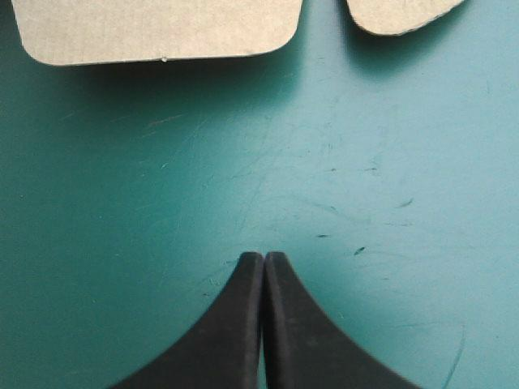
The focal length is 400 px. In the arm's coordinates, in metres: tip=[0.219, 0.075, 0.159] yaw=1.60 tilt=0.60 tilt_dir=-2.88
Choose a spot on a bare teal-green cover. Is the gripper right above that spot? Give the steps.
Bare teal-green cover: pixel (365, 162)
Spot straight below the gripper: (285, 275)
Offset right in the image ≈ 0.041 m
Offset up in the image ≈ 0.056 m
Image right, in the arm's axes = (cos(yaw), sin(yaw)) = (cos(1.60), sin(1.60)) = (-0.029, 1.000)
Image up, in the arm's axes = (-sin(yaw), cos(yaw)) = (-1.000, -0.029)
Move = offset right × image right + offset up × image up = 0.041 × (-0.029, 1.000) + 0.056 × (-1.000, -0.029) = (-0.057, 0.039) m
Goal = tip + move = (0.219, 0.075) + (-0.057, 0.039) = (0.162, 0.114) m
Distance to move = √((-0.057)² + 0.039²) = 0.069 m
Lined up (within 0.02 m)? 0.069 ≥ 0.02, so no
